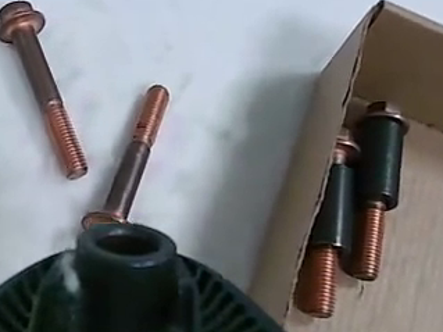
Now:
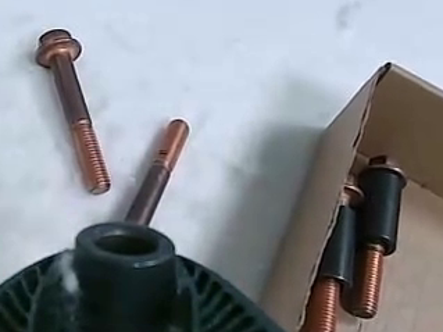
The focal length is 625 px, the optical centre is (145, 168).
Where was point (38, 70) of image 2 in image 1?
[1, 47]
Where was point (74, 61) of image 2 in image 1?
[38, 34]
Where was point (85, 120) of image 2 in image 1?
[55, 100]
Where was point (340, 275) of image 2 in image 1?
[338, 241]
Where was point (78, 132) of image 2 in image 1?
[49, 114]
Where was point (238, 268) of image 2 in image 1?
[230, 242]
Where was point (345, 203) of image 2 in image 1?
[340, 161]
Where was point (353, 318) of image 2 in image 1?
[354, 281]
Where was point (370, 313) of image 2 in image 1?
[371, 276]
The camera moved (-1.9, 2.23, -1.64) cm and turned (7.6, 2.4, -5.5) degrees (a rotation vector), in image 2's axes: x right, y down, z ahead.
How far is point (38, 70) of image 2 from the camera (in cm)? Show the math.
In image 1: (1, 47)
Lens distortion: small
With the camera's turn undone = (1, 47) rotated by (-7.6, -2.4, 5.5) degrees = (-16, 116)
Shift in x = -16 - 38 = -54 px
Pixels from centre = -16 - 145 = -161 px
Depth = (focal length · move right - pixels from centre · move ahead) / shift = (625 · (-1.9) - (-161) · (-1.64)) / (-54) = (-1187.5 - 264.04) / (-54) = -1451.54 / (-54) = 26.9 cm
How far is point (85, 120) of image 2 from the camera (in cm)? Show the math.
In image 1: (55, 100)
Lens distortion: small
With the camera's turn undone = (55, 100) rotated by (-7.6, -2.4, 5.5) degrees = (32, 173)
Shift in x = 32 - 85 = -53 px
Pixels from centre = 32 - 145 = -113 px
Depth = (focal length · move right - pixels from centre · move ahead) / shift = (625 · (-1.9) - (-113) · (-1.64)) / (-53) = (-1187.5 - 185.32) / (-53) = -1372.82 / (-53) = 25.9 cm
